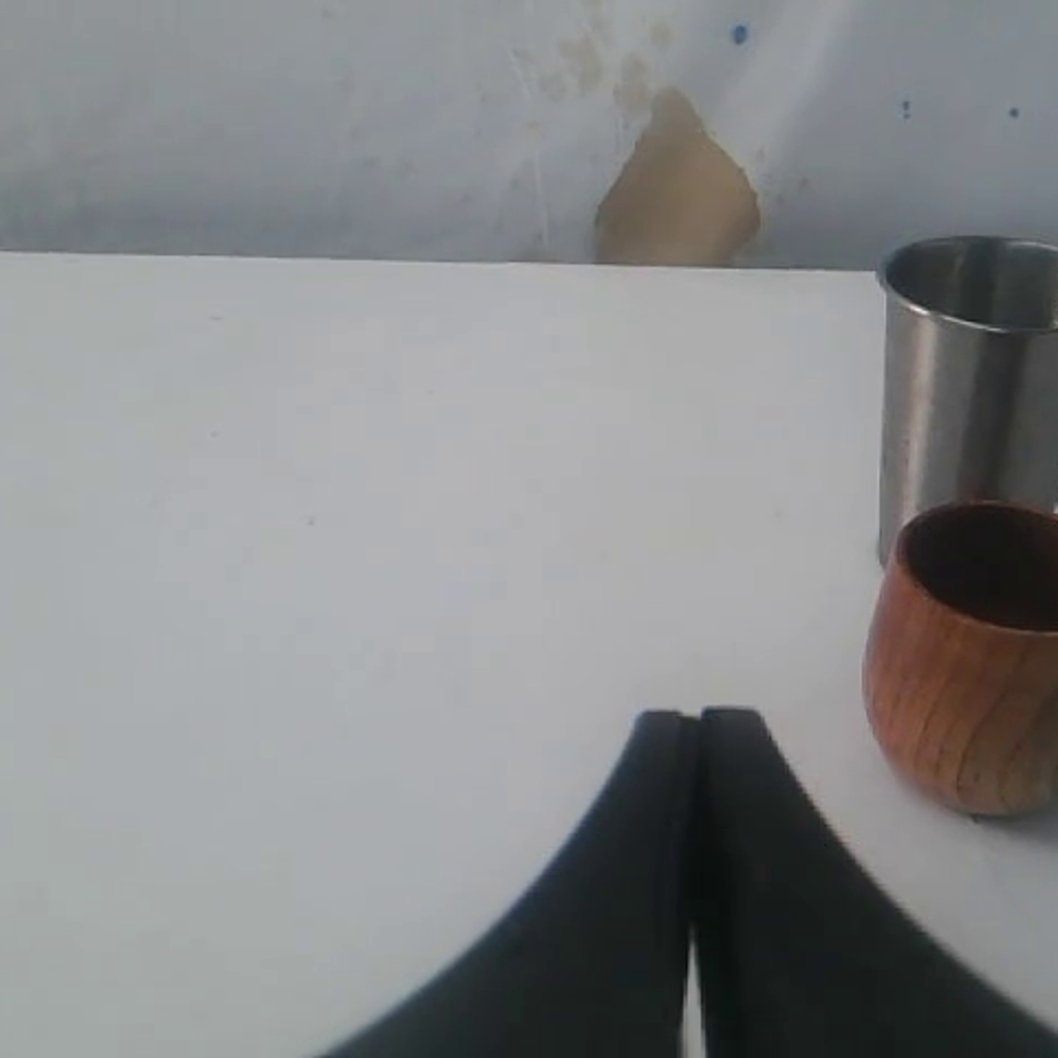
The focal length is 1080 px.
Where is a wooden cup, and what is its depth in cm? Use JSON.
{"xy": [999, 633], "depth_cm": 29.1}
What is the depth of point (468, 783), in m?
0.341
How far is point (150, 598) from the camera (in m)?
0.414
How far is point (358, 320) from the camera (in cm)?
64.5
